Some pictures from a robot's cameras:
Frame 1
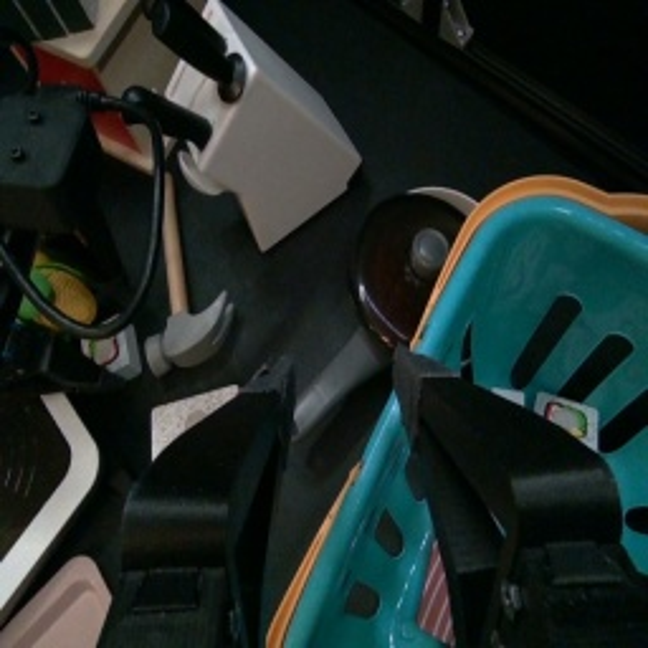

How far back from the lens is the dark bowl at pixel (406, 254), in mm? 317 mm
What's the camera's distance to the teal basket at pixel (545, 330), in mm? 265 mm
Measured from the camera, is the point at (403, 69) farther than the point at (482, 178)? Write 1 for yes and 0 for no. 1
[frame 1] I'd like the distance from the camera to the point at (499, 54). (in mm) 398 mm
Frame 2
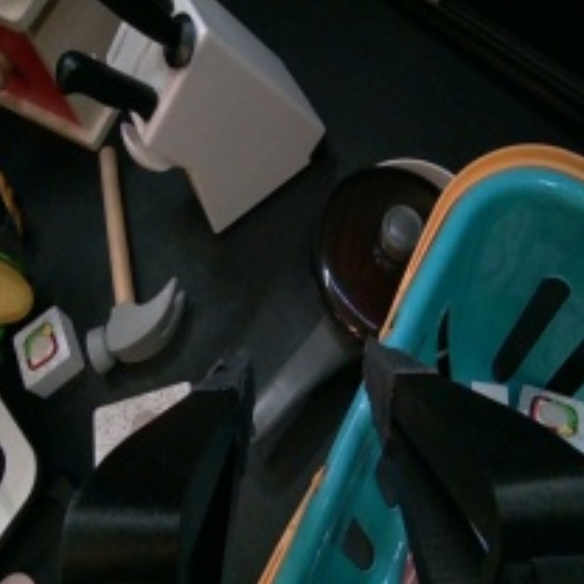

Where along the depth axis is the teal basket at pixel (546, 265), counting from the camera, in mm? 238 mm
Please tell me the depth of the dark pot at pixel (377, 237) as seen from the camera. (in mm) 317 mm
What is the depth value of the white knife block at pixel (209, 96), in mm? 299 mm
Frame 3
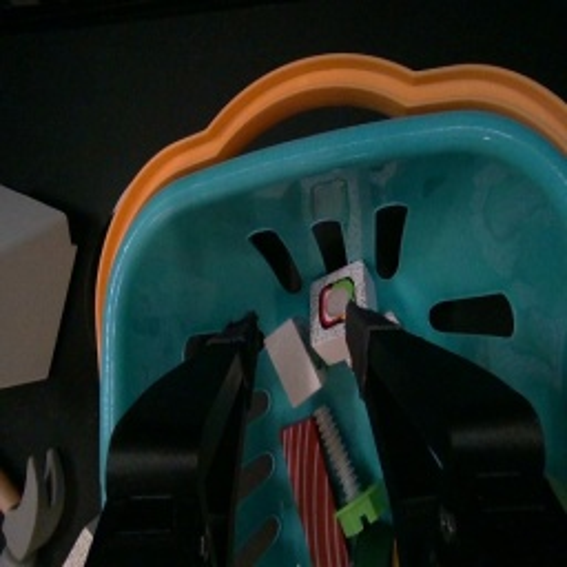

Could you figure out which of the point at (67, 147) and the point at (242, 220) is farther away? The point at (67, 147)
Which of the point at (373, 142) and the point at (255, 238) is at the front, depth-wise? The point at (373, 142)
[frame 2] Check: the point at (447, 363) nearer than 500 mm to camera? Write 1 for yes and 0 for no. 1
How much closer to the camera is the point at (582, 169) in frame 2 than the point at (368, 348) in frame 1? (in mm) 92 mm
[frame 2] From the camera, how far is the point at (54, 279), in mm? 406 mm
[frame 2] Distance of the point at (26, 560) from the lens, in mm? 317 mm
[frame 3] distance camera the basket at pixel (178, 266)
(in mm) 164 mm
